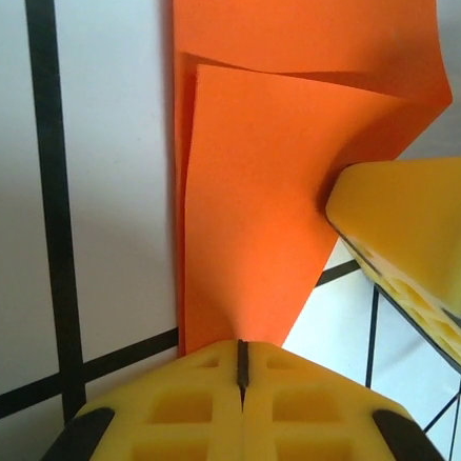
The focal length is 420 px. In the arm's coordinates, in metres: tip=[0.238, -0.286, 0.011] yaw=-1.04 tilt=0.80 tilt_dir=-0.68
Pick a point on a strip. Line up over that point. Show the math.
Strip: pixel (64, 313)
Going straight down, the gripper lands at: (232, 356)
Error right in the picture: about -0.037 m
Error up in the picture: about 0.023 m
Picture right, in the arm's axes = (cos(yaw), sin(yaw)) = (cos(-1.04), sin(-1.04)) = (0.506, -0.862)
Picture up, in the arm's axes = (-sin(yaw), cos(yaw)) = (0.862, 0.506)
Move = error right * picture right + error up * picture up = -0.037 * (0.506, -0.862) + 0.023 * (0.862, 0.506) = (0.001, 0.044) m
Target = tip + move = (0.238, -0.286) + (0.001, 0.044) = (0.239, -0.242) m
Distance to move = sqrt(0.001^2 + 0.044^2) = 0.044 m
Lined up before moving (within 0.02 m)? 0.044 >= 0.02, so no
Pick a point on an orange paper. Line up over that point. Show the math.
Orange paper: pixel (309, 72)
Going straight down, the gripper lands at: (232, 356)
Error right in the picture: about 0.023 m
Error up in the picture: about 0.064 m
Picture right, in the arm's axes = (cos(yaw), sin(yaw)) = (cos(-1.04), sin(-1.04)) = (0.506, -0.862)
Picture up, in the arm's axes = (-sin(yaw), cos(yaw)) = (0.862, 0.506)
Move = error right * picture right + error up * picture up = 0.023 * (0.506, -0.862) + 0.064 * (0.862, 0.506) = (0.067, 0.013) m
Target = tip + move = (0.238, -0.286) + (0.067, 0.013) = (0.305, -0.273) m
Distance to move = sqrt(0.067^2 + 0.013^2) = 0.068 m
Lined up before moving (within 0.02 m)? 0.068 >= 0.02, so no
